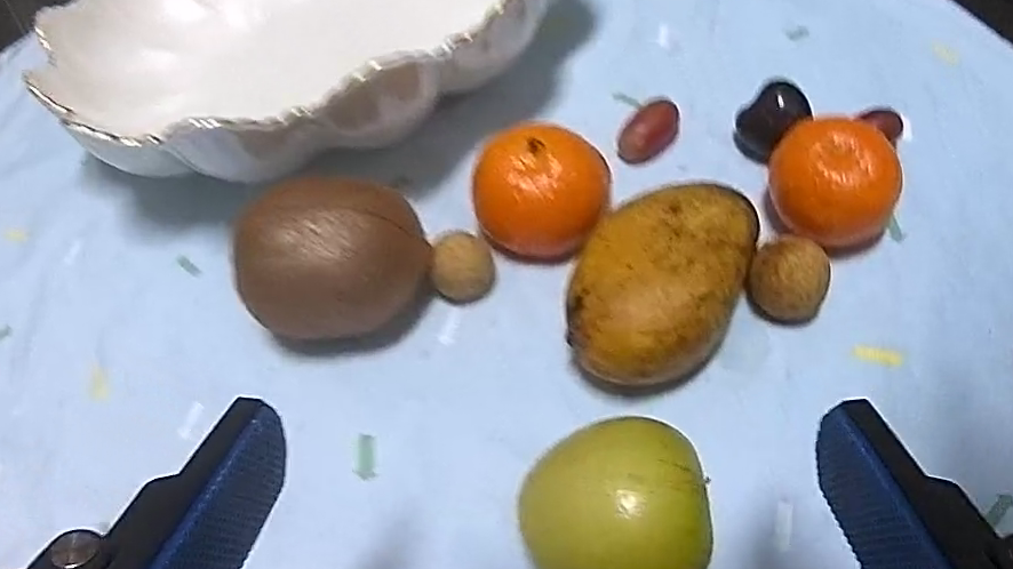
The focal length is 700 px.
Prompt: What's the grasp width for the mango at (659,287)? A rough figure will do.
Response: 5 cm

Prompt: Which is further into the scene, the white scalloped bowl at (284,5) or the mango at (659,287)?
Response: The white scalloped bowl

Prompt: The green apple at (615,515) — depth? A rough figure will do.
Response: 14 cm

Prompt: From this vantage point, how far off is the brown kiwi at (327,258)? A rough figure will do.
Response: 20 cm

